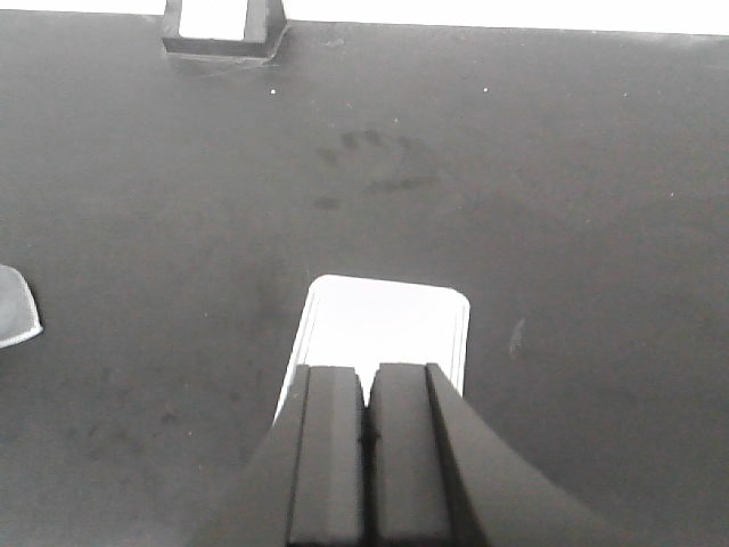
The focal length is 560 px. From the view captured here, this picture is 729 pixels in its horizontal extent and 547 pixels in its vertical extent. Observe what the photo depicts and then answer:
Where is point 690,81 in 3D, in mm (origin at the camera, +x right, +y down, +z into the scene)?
(380, -203, 661)

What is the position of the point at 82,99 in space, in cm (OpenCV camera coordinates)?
(-35.7, -19.7, 72.0)

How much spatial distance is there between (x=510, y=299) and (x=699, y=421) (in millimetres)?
168

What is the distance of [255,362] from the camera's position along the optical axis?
48.7cm

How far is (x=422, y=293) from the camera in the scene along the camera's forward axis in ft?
1.684

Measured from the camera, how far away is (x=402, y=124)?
0.653 metres

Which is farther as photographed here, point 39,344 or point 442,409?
point 39,344

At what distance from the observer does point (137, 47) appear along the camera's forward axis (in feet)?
2.566

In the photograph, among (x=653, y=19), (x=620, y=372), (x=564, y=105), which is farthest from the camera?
(x=653, y=19)

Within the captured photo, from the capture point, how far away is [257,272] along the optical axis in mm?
543

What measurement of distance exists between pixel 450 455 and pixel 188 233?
0.533 meters

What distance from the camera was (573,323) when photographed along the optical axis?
1.601 feet

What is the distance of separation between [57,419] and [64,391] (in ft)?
0.082

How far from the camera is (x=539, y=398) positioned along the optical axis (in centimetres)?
45.1

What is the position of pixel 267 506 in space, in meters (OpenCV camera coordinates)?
(-0.013, 0.033, 0.074)

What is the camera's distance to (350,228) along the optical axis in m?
0.567

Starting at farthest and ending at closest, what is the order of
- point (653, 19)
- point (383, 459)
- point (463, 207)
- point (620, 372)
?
point (653, 19) > point (463, 207) > point (620, 372) > point (383, 459)

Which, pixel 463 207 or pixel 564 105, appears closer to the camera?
pixel 463 207

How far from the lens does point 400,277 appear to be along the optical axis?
1.732 feet

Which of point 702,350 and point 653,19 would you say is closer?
point 702,350

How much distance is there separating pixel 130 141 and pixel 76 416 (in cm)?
33.4

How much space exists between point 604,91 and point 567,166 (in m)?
0.134

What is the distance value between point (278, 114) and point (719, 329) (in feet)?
1.657
